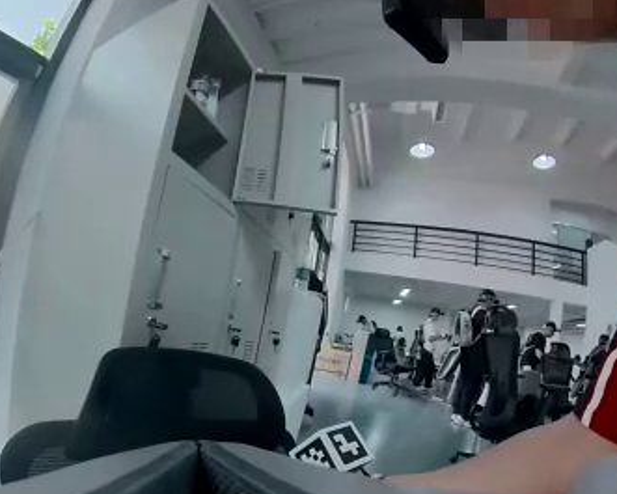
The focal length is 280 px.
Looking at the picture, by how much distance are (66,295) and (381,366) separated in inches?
206.17

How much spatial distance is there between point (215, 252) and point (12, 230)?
678 millimetres

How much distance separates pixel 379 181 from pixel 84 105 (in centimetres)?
705.1

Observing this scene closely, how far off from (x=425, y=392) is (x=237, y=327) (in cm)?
523.7

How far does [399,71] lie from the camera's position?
1.892 metres

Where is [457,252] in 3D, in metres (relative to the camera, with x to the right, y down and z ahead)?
(3.404, 0.042, 6.695)

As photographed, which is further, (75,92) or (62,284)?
(75,92)

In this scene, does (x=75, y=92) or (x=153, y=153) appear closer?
(x=153, y=153)

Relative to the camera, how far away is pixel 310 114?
816mm

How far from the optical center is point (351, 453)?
0.369 metres

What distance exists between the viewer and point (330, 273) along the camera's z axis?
636.6 cm

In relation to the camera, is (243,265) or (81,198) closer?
(81,198)

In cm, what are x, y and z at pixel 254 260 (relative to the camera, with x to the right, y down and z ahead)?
(-15.9, 3.7, 85.1)

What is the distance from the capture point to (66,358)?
1.219ft

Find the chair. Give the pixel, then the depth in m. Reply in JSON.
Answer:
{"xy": [168, 399], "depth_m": 0.331}

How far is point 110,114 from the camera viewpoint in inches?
20.23

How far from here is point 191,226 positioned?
1.763 feet

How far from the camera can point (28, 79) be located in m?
0.663
